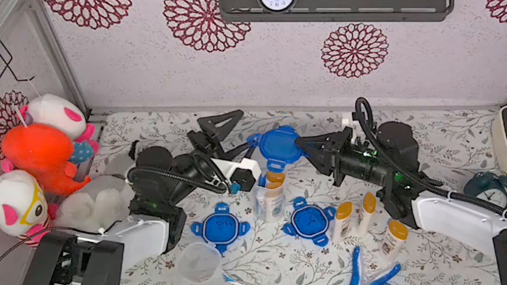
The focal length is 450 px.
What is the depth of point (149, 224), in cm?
66.3
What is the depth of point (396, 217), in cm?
72.3
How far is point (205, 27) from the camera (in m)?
1.09
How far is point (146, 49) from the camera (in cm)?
113.4
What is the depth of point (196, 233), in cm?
99.2
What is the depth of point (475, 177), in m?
1.00
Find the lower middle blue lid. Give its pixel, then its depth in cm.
(311, 222), 102.0 cm
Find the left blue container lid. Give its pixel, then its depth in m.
(222, 228), 1.012 m
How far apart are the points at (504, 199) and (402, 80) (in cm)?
41.1
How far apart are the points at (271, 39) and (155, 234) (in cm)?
61.8
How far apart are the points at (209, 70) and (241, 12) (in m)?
0.19
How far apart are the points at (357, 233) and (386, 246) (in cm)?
8.8
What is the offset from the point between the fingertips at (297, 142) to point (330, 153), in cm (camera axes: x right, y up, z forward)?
5.4, -2.1, -8.0
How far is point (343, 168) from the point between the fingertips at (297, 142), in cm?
11.1
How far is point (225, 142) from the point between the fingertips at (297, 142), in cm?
15.3
